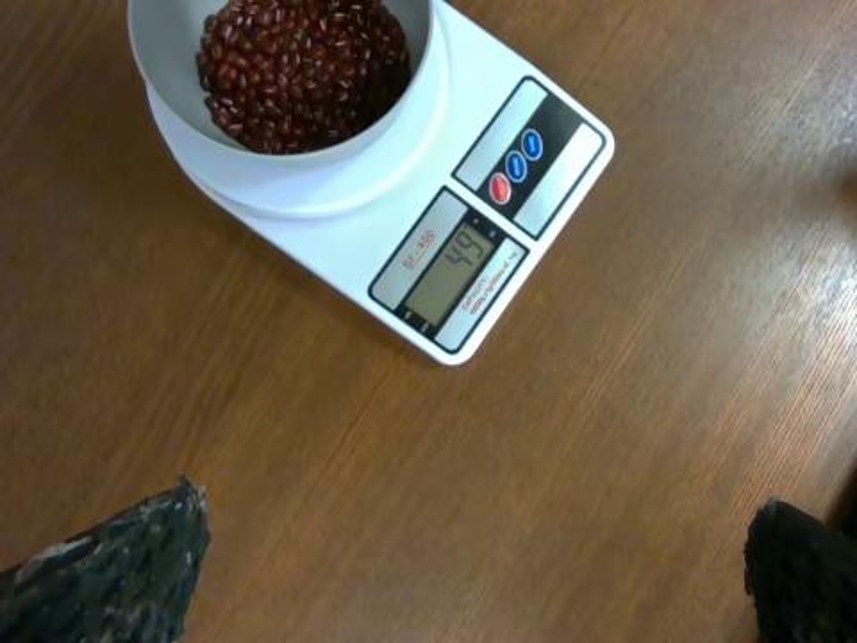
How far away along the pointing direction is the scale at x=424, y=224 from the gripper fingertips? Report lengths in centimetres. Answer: Around 21.6 centimetres.
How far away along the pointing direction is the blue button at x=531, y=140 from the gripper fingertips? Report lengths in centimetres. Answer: Around 24.4 centimetres.
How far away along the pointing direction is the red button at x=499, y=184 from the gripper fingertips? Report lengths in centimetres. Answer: Around 23.1 centimetres.
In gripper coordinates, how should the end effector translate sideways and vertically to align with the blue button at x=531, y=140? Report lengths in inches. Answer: Right 0.9 inches / up 1.0 inches.
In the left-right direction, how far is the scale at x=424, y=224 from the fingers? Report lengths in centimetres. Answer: Left 3.2 centimetres.
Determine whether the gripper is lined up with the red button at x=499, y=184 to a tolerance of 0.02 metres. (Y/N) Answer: Y.
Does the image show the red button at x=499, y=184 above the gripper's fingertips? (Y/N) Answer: Y.
